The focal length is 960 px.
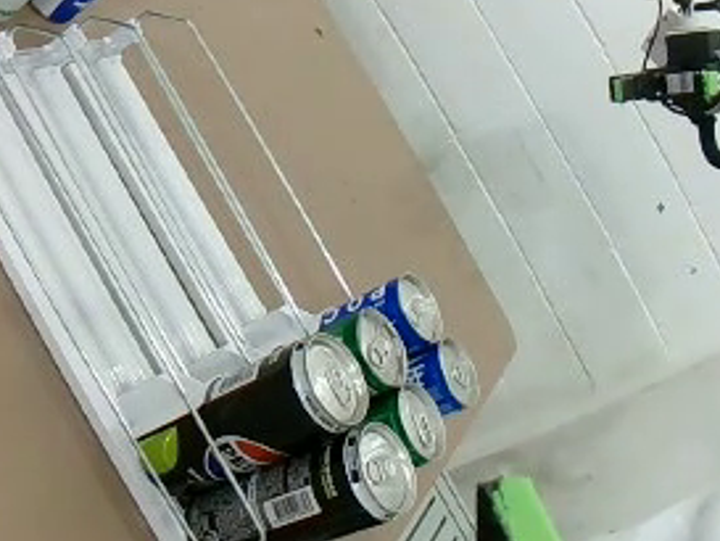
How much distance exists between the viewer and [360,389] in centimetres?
52.6

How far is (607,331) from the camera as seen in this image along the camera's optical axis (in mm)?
2115

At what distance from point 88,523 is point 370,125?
2.187ft

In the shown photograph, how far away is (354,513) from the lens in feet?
1.64

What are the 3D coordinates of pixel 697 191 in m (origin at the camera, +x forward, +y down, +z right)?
(1.971, -0.162, 0.728)

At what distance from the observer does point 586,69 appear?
200.2 centimetres

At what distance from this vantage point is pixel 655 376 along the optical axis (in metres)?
2.09

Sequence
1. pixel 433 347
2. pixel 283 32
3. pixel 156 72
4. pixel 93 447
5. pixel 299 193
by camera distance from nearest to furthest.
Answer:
pixel 93 447, pixel 433 347, pixel 156 72, pixel 299 193, pixel 283 32

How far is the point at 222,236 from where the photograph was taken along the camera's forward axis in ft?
2.47

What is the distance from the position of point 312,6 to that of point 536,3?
1.04 m

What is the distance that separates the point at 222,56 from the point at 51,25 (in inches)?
8.72

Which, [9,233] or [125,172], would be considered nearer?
[9,233]

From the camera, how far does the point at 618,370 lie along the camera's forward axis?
2.13 m

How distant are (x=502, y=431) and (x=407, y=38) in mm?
952

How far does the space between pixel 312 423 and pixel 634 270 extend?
1.69 m

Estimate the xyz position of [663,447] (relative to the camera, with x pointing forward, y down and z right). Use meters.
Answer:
(2.122, 0.408, 0.705)

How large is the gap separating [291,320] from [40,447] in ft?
0.75

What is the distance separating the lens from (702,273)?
78.83 inches

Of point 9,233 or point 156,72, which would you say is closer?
point 9,233

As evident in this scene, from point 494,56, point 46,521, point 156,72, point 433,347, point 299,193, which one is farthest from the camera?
point 494,56

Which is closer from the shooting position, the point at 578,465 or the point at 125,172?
the point at 125,172

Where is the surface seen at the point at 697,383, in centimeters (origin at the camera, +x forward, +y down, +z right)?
(206.1, 25.7, 76.2)

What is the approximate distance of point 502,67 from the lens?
2069 mm
